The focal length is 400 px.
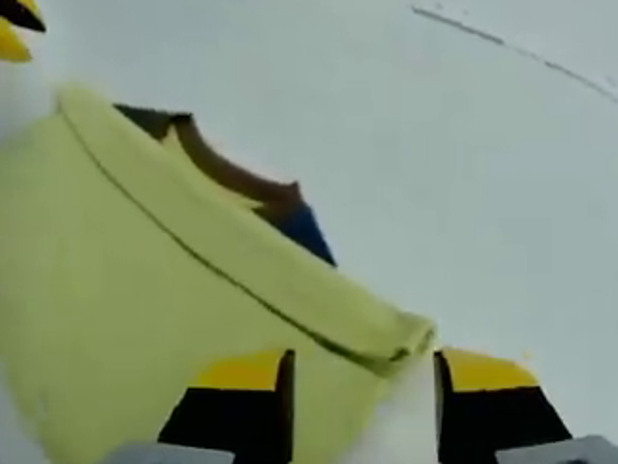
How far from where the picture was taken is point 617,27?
17.18 inches

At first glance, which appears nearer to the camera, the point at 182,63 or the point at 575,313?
the point at 575,313

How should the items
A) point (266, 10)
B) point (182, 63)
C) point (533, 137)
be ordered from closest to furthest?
point (533, 137) < point (182, 63) < point (266, 10)

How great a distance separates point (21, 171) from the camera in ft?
0.89

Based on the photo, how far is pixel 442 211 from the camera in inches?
9.40

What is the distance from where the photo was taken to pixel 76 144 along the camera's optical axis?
285 mm

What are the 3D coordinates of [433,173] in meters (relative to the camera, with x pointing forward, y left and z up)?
(0.259, -0.083, 0.039)

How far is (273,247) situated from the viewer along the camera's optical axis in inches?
8.60

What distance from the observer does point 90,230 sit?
0.768ft

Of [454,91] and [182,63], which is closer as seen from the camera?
[454,91]

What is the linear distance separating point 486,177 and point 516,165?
0.03 m

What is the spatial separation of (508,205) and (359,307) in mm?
127

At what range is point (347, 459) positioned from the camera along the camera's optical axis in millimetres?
158

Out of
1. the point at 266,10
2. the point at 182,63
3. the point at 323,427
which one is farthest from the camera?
the point at 266,10

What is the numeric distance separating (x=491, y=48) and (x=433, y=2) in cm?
12.9

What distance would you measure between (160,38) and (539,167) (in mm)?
407

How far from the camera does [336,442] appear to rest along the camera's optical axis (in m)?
0.16

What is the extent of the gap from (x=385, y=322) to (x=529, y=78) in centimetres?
30.2

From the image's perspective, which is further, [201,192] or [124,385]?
[201,192]

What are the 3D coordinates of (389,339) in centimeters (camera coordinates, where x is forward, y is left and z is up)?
(17.7, -3.5, -5.0)

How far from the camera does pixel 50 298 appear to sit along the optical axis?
204mm

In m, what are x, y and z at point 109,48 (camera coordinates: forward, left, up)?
(0.395, 0.243, 0.203)

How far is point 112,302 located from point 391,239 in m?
0.16
